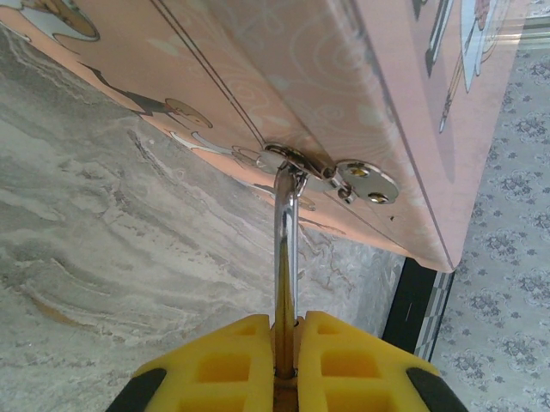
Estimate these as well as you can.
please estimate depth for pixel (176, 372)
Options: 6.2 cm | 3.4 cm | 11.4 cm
6.2 cm
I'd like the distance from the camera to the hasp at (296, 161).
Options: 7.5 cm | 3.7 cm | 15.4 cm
7.5 cm
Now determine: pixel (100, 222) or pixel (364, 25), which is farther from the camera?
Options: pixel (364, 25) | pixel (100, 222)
pixel (100, 222)
